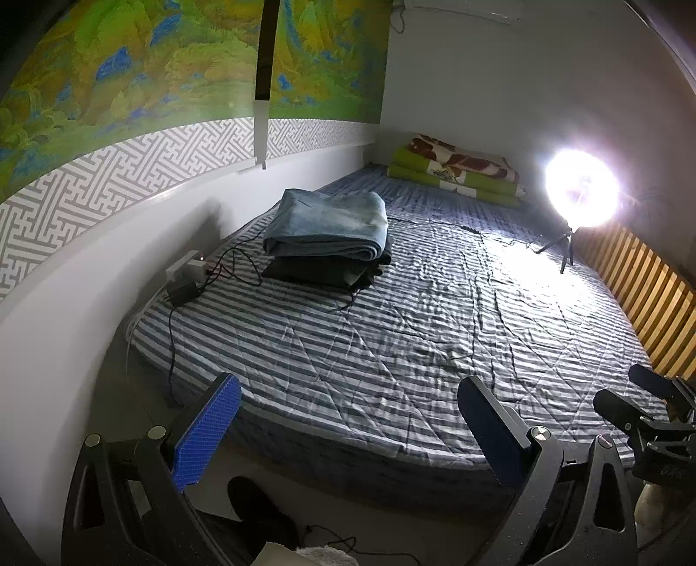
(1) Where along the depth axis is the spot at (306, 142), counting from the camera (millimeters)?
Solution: 924 mm, roughly.
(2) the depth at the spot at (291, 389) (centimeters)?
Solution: Maybe 38.0 cm.
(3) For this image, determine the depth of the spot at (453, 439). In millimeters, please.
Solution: 321 mm or so.
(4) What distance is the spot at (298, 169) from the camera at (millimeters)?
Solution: It's 1042 mm away.
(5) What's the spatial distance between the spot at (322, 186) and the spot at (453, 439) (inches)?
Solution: 52.6 in
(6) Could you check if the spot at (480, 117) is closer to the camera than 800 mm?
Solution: no
